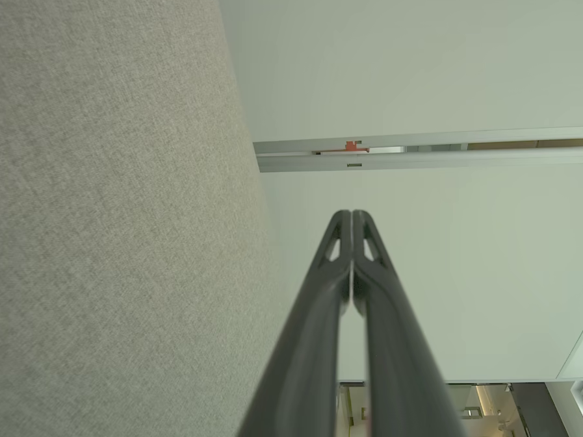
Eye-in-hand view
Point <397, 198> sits 74.2 centimetres from the camera.
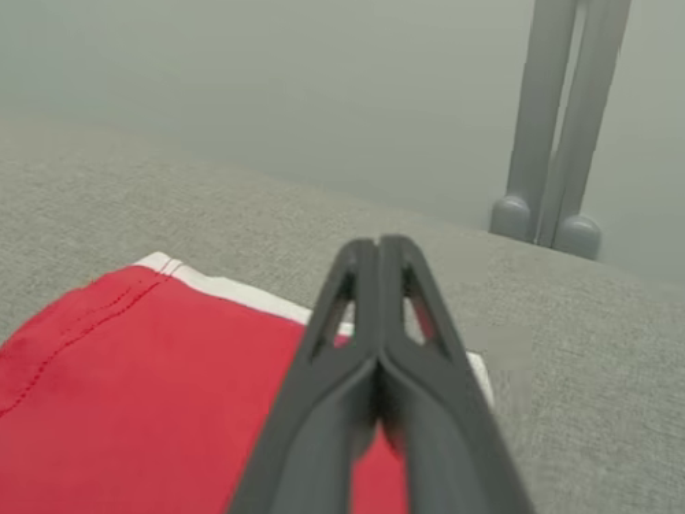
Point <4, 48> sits 91.2 centimetres from the camera.
